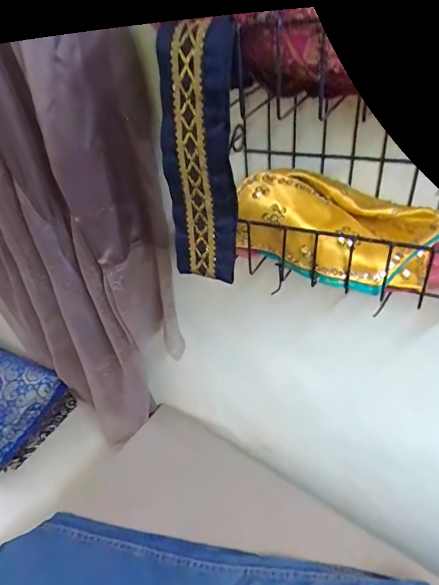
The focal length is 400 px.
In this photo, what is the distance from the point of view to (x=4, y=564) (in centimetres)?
58.5

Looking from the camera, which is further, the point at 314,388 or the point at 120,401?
the point at 120,401

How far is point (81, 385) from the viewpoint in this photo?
0.882 metres

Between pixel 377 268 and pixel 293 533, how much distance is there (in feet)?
1.941

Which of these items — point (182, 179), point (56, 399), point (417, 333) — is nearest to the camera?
point (182, 179)

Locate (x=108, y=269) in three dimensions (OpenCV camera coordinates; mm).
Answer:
(-140, -29, 501)

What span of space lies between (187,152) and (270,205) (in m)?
0.079

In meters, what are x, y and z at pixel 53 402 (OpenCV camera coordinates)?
(-0.371, 0.246, 0.888)

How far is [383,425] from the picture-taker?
0.579m

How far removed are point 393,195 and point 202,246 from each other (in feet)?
0.596

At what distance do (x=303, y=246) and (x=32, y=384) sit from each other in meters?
0.782

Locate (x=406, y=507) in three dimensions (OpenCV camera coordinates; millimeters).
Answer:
(283, 324, 602)

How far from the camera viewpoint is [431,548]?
0.591m

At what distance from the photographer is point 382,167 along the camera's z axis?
0.346 meters

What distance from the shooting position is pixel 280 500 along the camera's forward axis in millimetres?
704

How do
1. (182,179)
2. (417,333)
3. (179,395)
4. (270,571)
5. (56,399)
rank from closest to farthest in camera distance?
(182,179), (417,333), (270,571), (179,395), (56,399)

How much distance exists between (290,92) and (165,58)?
102 mm

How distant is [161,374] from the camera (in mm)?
693

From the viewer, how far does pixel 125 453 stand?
0.756 metres

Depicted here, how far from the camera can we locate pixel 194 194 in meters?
0.287

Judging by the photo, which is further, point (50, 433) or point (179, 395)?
point (50, 433)

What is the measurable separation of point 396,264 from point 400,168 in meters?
0.101

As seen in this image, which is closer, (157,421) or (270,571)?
(270,571)
